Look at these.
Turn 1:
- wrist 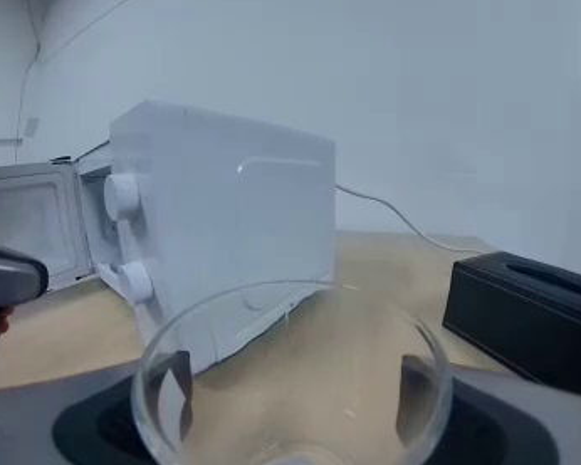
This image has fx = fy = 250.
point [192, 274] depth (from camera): 20.2 cm
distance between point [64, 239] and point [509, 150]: 134.1 cm
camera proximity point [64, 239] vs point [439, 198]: point [64, 239]
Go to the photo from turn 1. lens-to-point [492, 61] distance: 67.7 cm
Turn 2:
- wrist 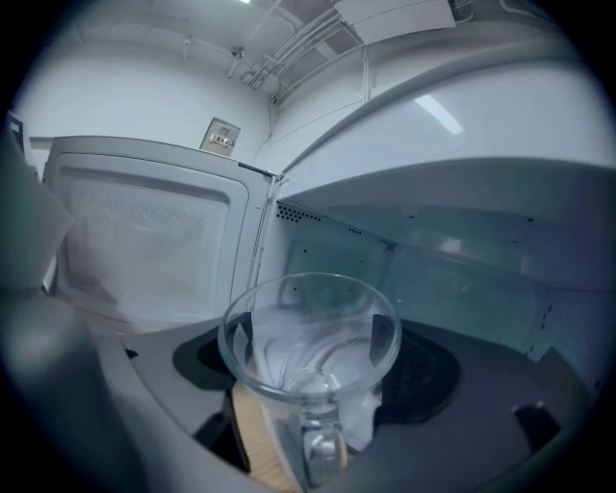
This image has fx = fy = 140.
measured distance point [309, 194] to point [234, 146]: 257.4 cm
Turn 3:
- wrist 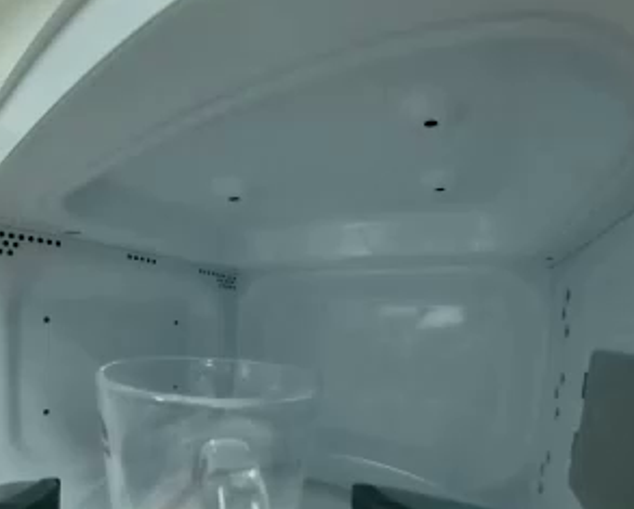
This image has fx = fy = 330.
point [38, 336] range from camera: 14.4 cm
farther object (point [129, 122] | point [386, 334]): point [386, 334]
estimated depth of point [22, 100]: 7.4 cm
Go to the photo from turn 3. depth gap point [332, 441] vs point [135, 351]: 5.2 cm
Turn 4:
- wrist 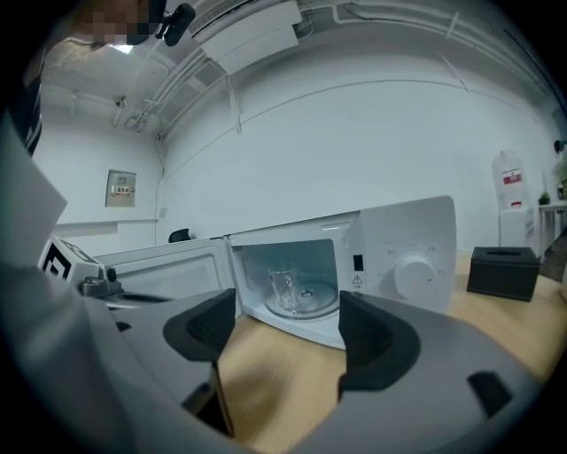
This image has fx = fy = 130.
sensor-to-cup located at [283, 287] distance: 29.8 cm
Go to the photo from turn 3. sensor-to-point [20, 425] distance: 12.0 cm
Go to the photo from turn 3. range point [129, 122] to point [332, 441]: 30.0 cm
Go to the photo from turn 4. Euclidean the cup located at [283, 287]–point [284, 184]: 87.0 cm
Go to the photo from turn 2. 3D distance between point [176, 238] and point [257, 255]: 10.1 cm
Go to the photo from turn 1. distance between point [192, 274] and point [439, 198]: 92.0 cm
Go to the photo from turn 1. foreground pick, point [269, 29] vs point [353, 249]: point [353, 249]
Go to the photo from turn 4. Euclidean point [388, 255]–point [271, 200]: 101.3 cm
